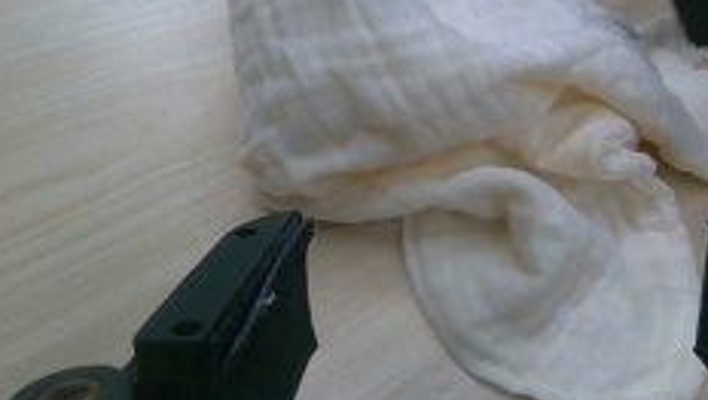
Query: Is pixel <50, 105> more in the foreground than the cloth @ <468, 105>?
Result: No
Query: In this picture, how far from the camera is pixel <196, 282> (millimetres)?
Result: 80 mm
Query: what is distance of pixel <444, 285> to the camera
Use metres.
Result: 0.16 m
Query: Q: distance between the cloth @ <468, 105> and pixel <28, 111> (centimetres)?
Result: 12 cm
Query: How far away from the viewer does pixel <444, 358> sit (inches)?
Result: 6 in
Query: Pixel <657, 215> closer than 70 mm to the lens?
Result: No
